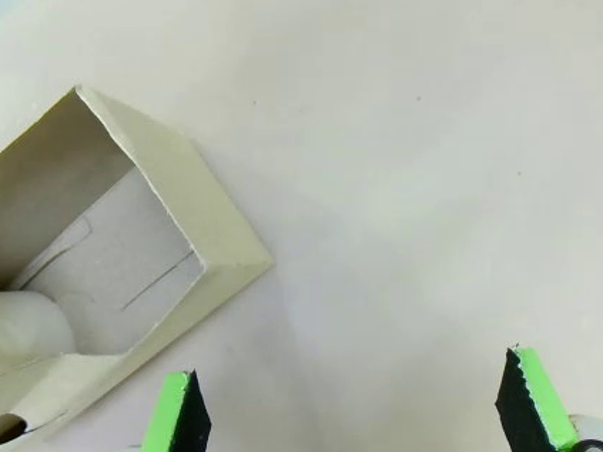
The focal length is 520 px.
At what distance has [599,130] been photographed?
0.732 feet

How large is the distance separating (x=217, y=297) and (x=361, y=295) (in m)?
0.07

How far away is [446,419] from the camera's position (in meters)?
0.23

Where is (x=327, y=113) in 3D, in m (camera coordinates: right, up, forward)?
(0.012, 0.055, 0.249)

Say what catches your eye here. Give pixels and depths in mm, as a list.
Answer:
- carrier (81,253): 268 mm

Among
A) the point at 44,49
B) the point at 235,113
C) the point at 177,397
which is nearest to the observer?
the point at 177,397

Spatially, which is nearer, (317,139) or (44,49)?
(317,139)

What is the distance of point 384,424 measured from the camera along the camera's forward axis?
0.757ft

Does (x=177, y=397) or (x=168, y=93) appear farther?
(x=168, y=93)

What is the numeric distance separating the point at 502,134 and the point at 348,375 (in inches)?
5.37

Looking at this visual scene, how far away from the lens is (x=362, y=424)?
23.3 centimetres

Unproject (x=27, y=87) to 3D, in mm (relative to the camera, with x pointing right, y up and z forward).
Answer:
(-172, 88, 286)

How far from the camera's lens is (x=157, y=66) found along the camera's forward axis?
0.883 ft

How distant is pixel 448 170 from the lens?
23.6cm

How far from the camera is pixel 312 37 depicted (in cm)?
25.4

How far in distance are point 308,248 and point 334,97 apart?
0.07 metres

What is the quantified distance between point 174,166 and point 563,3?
0.694 feet

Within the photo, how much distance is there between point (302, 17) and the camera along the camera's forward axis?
25.6 centimetres
